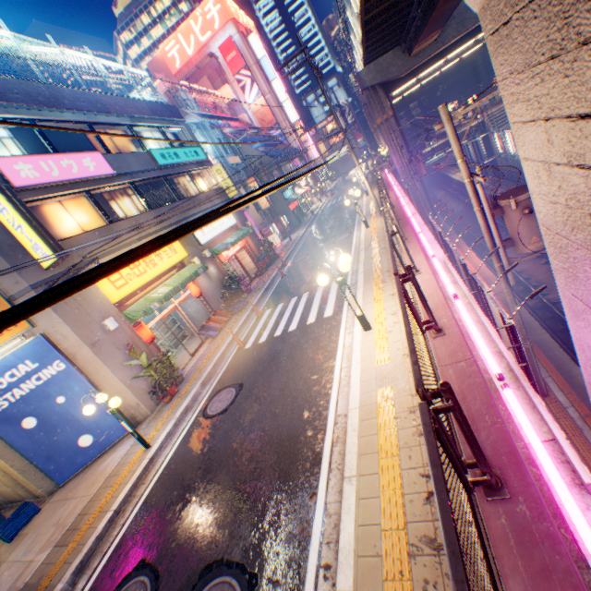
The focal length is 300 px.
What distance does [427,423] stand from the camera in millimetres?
2197

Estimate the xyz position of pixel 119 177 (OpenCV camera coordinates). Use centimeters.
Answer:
(-830, -555, 1394)

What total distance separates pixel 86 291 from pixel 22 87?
855 centimetres

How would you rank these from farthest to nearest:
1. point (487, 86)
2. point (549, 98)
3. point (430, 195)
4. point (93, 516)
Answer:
1. point (487, 86)
2. point (430, 195)
3. point (93, 516)
4. point (549, 98)

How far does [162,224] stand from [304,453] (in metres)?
13.5

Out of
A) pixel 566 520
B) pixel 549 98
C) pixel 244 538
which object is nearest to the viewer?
pixel 549 98

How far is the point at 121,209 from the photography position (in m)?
14.1

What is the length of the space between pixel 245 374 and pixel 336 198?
34.5 meters

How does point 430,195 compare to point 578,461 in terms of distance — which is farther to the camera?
point 430,195

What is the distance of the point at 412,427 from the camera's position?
15.9 ft

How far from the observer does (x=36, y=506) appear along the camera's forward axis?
916 cm

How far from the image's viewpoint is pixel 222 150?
27.9m

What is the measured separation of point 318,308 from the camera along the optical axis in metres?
11.6

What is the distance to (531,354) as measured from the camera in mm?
9531

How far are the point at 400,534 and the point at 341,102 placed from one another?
80.7 metres

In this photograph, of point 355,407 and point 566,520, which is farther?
point 355,407

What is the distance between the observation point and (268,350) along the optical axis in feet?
35.4

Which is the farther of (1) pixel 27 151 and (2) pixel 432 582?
(1) pixel 27 151

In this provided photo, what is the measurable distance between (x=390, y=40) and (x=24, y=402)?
30667mm

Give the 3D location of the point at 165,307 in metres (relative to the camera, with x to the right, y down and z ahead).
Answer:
(-7.57, 0.73, 17.23)

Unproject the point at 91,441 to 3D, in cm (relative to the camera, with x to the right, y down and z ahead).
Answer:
(-686, 493, 996)

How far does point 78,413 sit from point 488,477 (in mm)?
11609

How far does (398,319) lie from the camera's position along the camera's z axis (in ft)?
25.1
